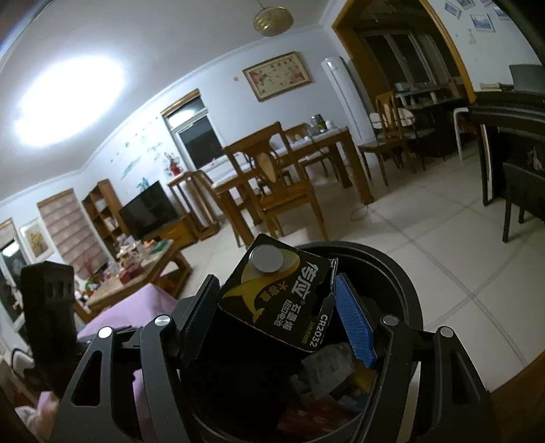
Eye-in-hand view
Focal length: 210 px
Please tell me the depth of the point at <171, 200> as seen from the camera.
about 3.39 m
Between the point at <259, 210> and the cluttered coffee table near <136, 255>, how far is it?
about 1.57 m
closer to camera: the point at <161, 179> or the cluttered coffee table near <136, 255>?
the cluttered coffee table near <136, 255>
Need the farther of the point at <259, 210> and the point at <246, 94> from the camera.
the point at <246, 94>
